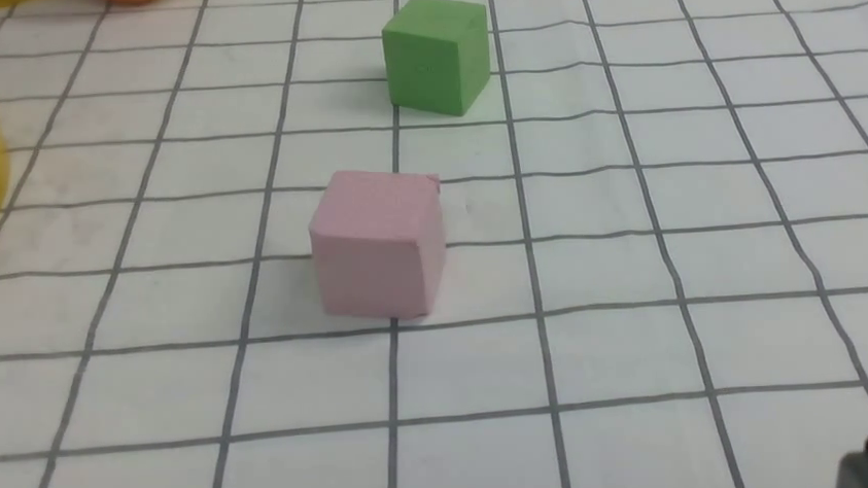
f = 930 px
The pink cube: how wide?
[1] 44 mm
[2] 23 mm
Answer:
[1]
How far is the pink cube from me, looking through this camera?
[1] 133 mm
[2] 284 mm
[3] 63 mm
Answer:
[2]
